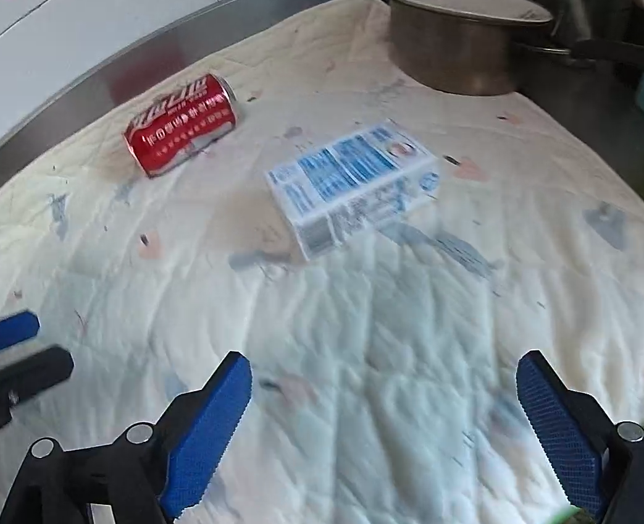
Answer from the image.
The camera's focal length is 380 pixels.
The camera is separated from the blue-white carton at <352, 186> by 0.236 metres.
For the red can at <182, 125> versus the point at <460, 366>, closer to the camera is the point at <460, 366>.
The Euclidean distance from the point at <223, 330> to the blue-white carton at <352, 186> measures 0.126 metres.
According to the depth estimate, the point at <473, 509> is 0.152 metres from the camera.
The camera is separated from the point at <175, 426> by 0.073 metres.
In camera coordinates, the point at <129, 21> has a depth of 0.330 metres.
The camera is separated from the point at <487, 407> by 0.182 metres.
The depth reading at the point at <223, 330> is 0.245 metres.
